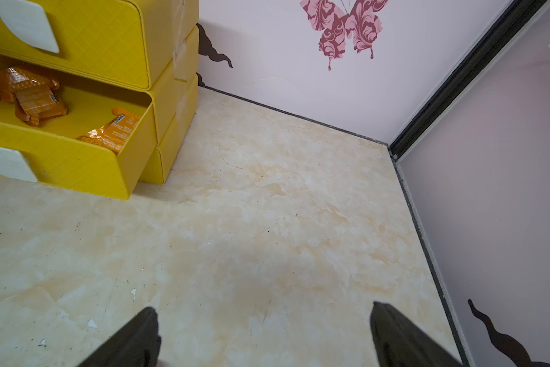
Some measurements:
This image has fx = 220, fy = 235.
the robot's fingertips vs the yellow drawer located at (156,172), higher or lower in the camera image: Lower.
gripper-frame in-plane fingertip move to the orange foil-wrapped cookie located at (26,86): Left 28.9 cm, then up 7.4 cm.
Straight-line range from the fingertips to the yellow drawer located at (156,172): 29.3 cm.
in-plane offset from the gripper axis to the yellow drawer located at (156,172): Left 16.4 cm, then down 3.6 cm.
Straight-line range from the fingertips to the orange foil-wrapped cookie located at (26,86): 37.2 cm.
